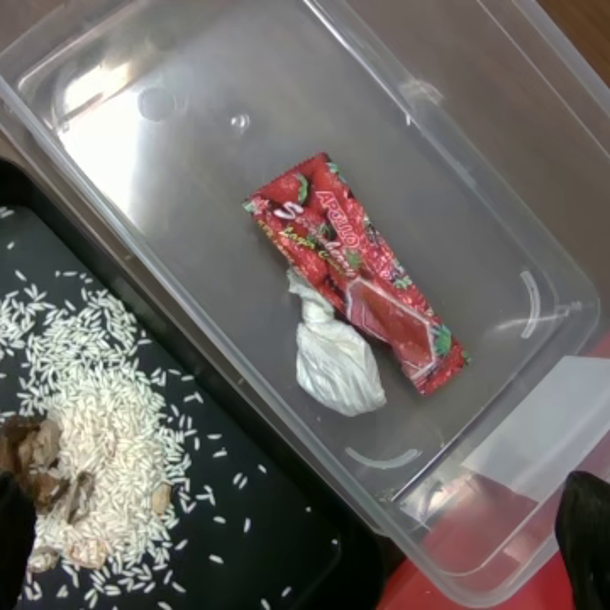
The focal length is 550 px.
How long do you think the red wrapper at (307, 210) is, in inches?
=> I make the red wrapper at (307, 210) about 5.3 in.
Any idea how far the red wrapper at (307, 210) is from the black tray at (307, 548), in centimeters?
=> Roughly 17.0 cm.
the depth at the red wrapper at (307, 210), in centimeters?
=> Roughly 28.0 cm.
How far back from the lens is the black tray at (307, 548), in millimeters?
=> Roughly 277 mm from the viewpoint.
